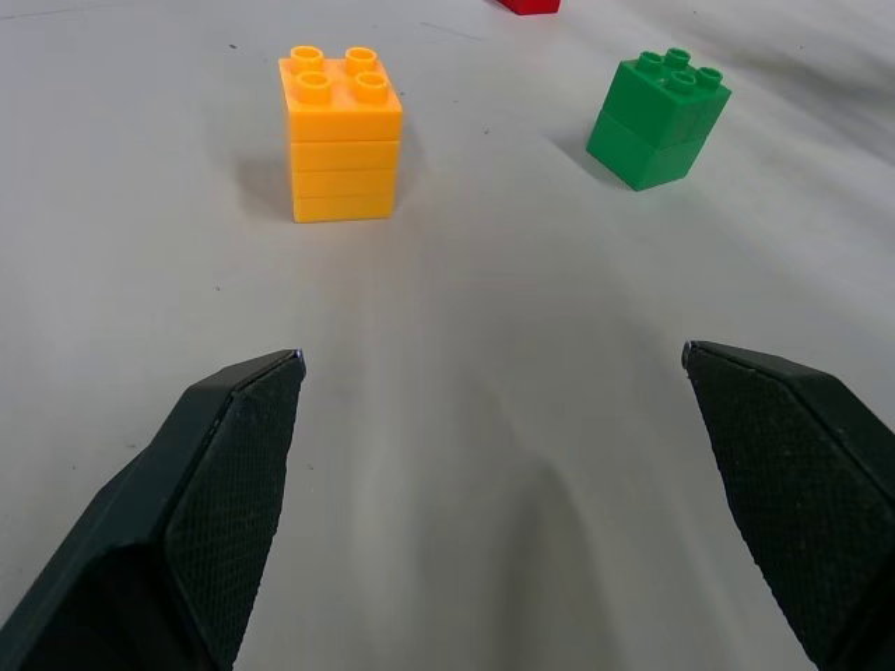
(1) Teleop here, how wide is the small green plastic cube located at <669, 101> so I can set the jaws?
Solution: about 4.1 cm
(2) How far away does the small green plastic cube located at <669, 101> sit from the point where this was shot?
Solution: about 18.8 cm
